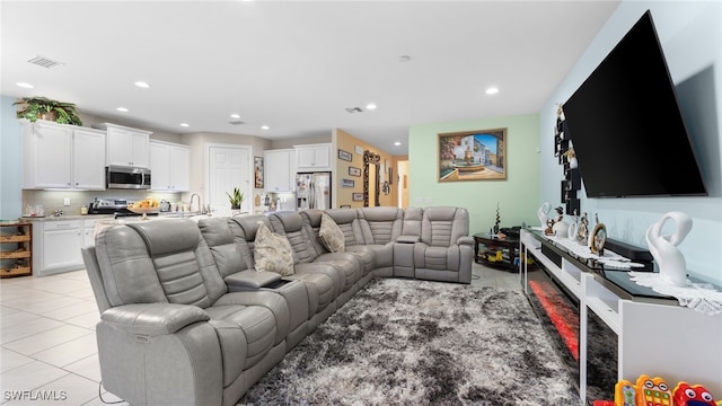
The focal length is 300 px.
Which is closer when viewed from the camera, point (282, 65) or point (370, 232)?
point (282, 65)

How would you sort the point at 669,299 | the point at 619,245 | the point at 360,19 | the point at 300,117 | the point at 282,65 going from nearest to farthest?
the point at 669,299, the point at 619,245, the point at 360,19, the point at 282,65, the point at 300,117

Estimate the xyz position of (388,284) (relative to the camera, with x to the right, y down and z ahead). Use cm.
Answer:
(36, 107, 391)

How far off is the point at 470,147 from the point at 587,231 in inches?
125

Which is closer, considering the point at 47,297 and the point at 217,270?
the point at 217,270

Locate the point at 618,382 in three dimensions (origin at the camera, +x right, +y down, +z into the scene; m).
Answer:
(1.02, 0.71, 1.18)

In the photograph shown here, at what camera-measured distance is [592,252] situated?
6.41ft

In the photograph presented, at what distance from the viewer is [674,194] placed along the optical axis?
1.55 meters

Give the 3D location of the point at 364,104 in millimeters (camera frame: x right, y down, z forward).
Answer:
(60, -1504, 4543)

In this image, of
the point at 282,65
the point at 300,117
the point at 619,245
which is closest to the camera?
the point at 619,245

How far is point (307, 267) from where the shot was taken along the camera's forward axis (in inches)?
114

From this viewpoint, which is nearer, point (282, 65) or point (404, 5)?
point (404, 5)

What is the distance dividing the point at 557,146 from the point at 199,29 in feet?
13.0

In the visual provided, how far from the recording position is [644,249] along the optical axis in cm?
182

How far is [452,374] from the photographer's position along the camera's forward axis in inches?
73.7

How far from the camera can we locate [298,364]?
1.98 meters

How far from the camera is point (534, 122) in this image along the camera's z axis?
4938 millimetres

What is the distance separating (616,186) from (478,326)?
1.50 meters

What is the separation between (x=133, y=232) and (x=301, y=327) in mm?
1285

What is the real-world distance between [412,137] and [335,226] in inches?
109

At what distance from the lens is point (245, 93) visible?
409 cm

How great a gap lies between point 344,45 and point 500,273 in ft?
12.3

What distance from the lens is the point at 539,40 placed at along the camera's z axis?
268cm
